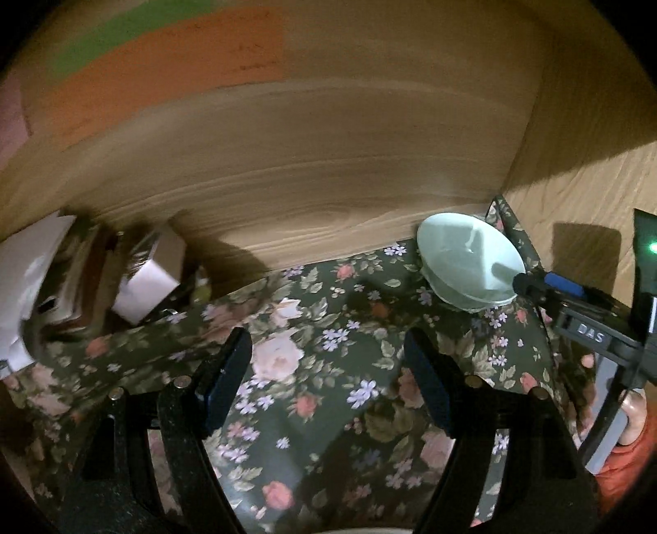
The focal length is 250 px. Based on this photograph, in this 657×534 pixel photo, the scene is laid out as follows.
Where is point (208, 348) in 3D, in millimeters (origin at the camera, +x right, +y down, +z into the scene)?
(-119, 83, 221)

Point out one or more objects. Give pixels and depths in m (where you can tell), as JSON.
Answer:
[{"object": "boxes", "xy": [82, 279]}, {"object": "flowered cloth", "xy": [329, 411], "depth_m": 0.189}]

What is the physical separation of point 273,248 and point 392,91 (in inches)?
8.06

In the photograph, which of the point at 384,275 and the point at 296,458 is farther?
the point at 384,275

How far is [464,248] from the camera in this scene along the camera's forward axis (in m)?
0.310

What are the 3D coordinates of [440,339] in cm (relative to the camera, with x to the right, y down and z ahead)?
(11.5, 7.7, 23.3)

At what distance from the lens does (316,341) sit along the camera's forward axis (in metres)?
0.234

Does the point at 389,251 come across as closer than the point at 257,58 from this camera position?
No

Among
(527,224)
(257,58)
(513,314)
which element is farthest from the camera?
(527,224)

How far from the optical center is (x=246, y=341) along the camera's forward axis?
106 millimetres

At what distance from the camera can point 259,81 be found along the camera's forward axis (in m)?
0.147

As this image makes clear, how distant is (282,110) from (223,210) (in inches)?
4.27

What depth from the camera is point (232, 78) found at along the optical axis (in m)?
0.137

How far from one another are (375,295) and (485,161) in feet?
0.765

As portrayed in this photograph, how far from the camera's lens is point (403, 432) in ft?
0.576

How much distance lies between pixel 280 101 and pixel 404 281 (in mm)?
233

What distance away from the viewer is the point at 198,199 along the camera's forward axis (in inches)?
8.01

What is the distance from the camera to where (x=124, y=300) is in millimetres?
154
